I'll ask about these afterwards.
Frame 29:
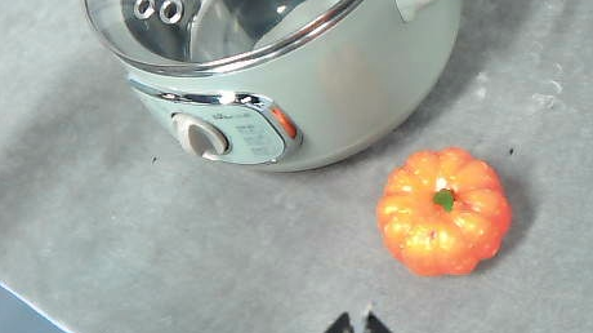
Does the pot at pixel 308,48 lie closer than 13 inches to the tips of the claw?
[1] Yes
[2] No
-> 1
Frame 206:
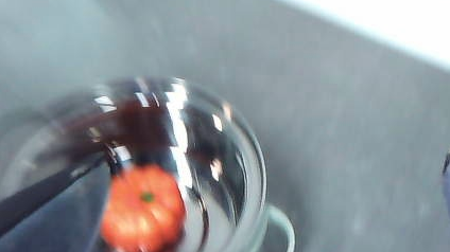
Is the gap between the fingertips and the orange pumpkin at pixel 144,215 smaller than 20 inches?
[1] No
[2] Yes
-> 2
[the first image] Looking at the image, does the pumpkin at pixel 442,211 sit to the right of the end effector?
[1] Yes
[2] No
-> 1
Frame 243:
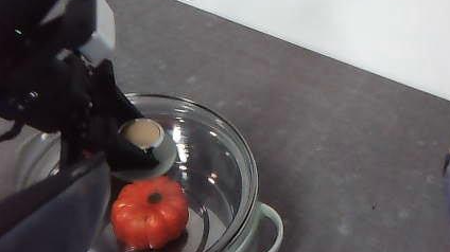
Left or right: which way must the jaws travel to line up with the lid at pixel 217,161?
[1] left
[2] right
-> 1
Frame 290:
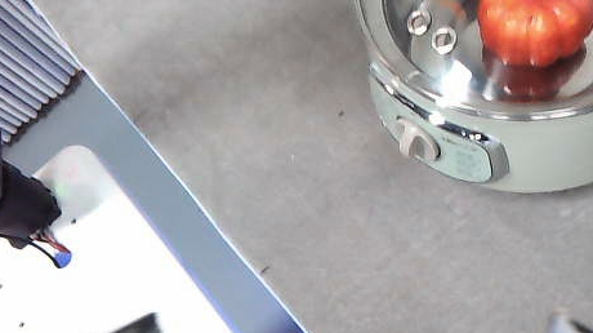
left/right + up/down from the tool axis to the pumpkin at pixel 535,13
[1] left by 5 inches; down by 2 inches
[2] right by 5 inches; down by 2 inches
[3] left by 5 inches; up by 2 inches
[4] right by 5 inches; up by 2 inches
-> 4
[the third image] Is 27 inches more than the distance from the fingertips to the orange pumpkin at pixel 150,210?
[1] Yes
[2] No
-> 1
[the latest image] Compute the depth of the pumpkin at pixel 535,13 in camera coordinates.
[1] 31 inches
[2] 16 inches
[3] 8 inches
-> 2
